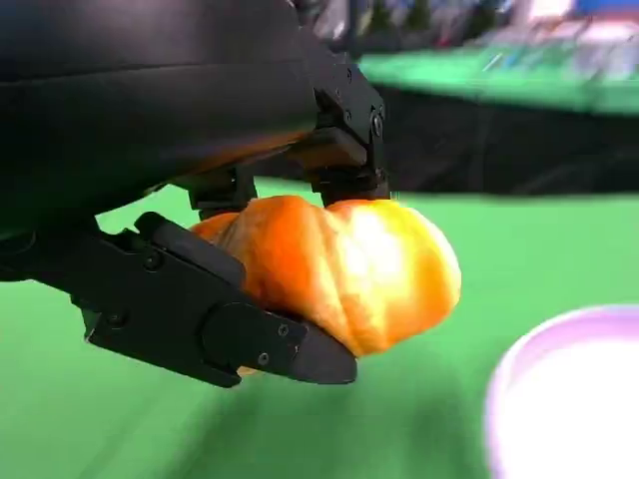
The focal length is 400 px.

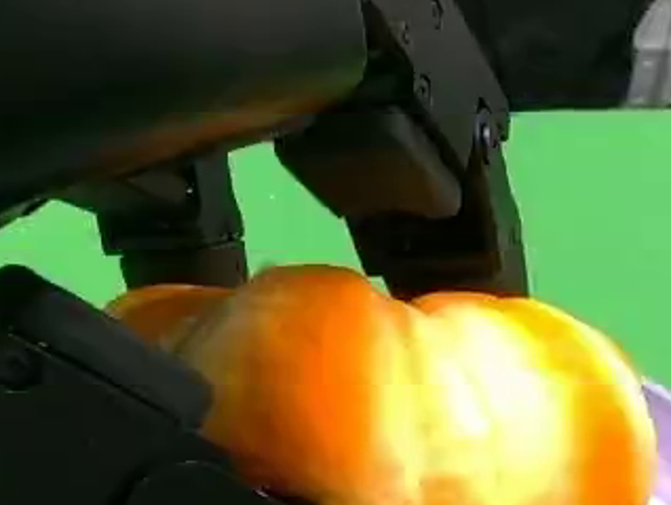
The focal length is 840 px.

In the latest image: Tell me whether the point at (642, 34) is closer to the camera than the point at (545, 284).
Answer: no
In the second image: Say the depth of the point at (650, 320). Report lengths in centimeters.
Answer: 32.4cm
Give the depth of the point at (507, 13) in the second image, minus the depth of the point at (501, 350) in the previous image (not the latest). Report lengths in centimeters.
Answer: 63.0cm
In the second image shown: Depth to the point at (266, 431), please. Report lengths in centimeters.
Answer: 10.7cm
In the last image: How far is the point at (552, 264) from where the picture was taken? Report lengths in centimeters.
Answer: 36.3cm
